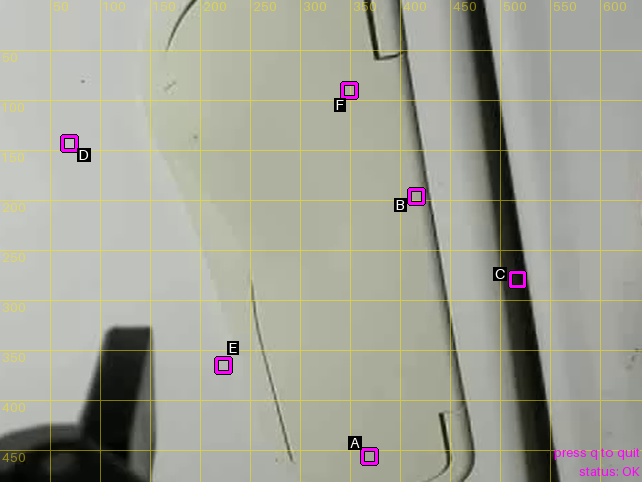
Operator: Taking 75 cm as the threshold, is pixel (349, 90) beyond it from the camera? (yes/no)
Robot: No.
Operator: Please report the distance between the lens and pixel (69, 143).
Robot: 52.6 cm.
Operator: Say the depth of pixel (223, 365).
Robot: 57.7 cm.
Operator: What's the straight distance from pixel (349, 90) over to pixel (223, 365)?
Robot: 18.7 cm.
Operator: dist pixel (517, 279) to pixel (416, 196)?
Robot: 8.1 cm.
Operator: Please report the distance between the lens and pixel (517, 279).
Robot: 54.1 cm.
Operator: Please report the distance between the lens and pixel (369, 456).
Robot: 58.3 cm.
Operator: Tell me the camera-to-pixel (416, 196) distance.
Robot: 50.2 cm.
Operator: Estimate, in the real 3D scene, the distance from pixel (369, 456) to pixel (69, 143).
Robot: 24.8 cm.
